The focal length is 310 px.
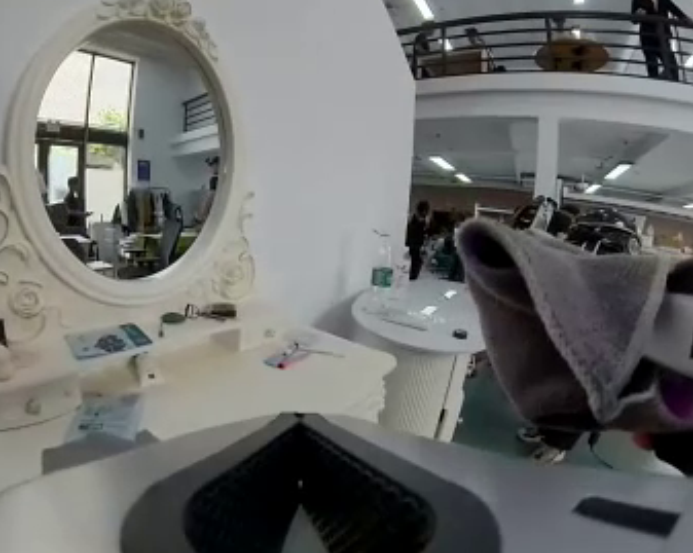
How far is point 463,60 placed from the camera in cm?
322.4

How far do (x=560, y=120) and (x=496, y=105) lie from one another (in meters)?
0.668

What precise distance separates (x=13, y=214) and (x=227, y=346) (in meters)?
0.540

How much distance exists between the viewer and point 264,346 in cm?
77.7

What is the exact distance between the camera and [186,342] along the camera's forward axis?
57.0cm

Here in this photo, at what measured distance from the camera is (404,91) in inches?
65.83

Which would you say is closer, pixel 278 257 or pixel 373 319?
pixel 278 257

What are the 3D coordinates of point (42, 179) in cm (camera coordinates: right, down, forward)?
(-53.3, -17.3, 37.8)

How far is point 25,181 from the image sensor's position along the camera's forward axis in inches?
13.33

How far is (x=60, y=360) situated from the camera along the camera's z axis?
1.252 ft

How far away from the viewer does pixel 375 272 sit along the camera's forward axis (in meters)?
1.286

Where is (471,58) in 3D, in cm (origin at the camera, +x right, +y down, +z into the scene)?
(156.7, -255.1, 316.8)

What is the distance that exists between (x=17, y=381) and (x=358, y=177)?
1.325 metres

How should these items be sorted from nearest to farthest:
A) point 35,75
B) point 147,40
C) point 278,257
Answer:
point 35,75
point 147,40
point 278,257

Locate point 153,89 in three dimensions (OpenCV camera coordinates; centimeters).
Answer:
(-41.4, -41.7, 53.3)

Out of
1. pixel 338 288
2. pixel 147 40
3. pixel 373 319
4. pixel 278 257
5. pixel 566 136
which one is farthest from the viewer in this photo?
pixel 566 136

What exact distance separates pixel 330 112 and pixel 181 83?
23.64 inches

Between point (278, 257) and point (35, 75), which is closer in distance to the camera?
point (35, 75)

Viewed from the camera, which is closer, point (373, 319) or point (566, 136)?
point (373, 319)

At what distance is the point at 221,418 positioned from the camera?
0.484 metres

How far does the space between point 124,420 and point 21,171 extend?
460 millimetres

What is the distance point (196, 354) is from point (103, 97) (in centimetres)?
60.7

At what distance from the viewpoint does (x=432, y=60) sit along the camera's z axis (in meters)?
3.423
